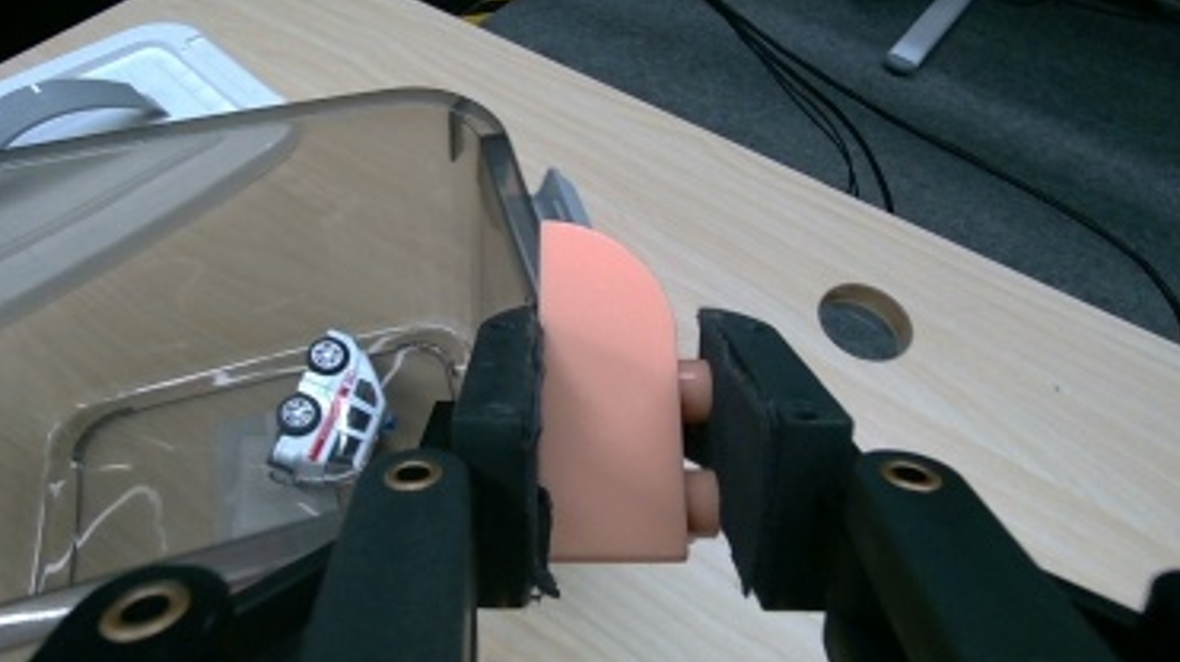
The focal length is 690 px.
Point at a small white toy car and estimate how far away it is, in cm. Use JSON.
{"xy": [326, 399], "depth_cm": 27.8}
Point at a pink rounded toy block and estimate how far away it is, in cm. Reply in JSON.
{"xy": [609, 399], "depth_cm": 9.4}
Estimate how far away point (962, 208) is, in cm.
131.2
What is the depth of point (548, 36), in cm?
155.9
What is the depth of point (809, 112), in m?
1.448
